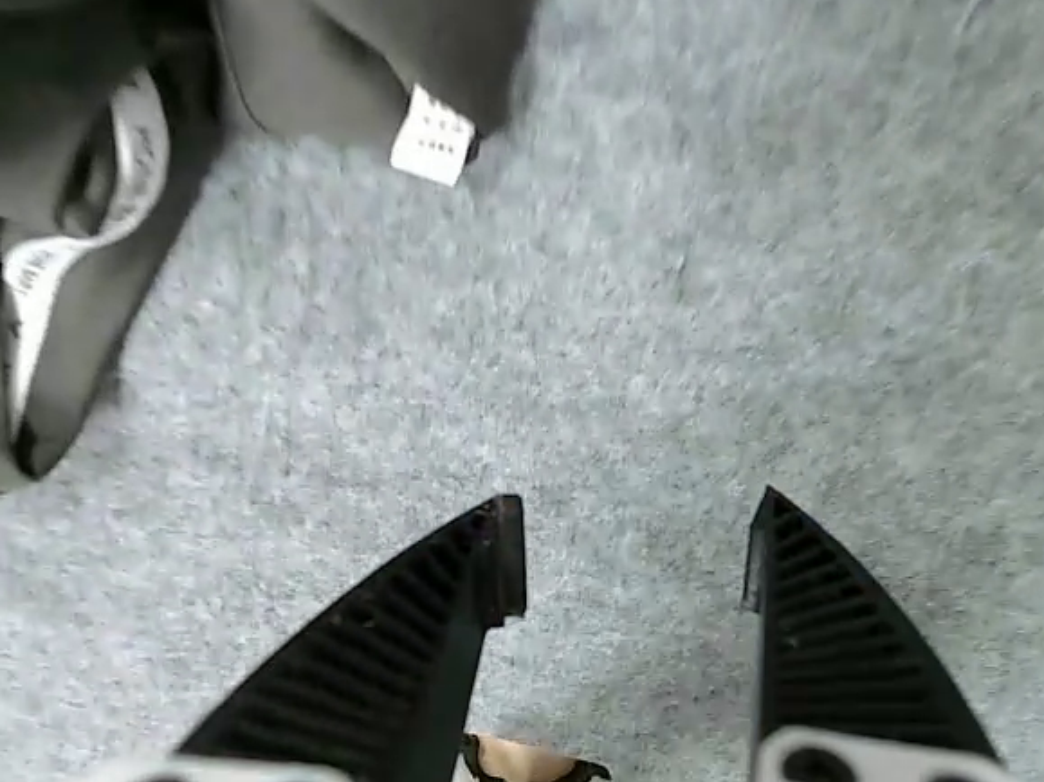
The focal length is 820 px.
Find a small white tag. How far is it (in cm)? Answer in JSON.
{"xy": [435, 145], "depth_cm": 15.1}
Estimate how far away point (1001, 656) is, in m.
0.25
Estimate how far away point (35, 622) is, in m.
0.25
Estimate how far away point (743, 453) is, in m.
0.21
